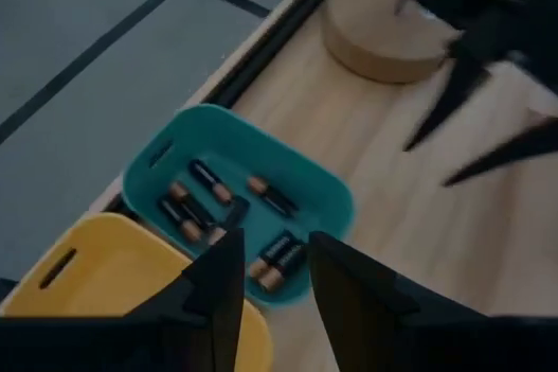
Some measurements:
[INFO] wrist-cam vertical offset from the gripper axis to the yellow tray seen at 104,277: down: 4 inches
[INFO] lateral correction for the yellow tray seen at 104,277: left
[INFO] forward end effector travel left to the teal tray seen at 236,202: 7 inches
[INFO] the yellow tray seen at 104,277 distance along gripper axis: 5 inches
[INFO] required lateral move for the teal tray seen at 236,202: left
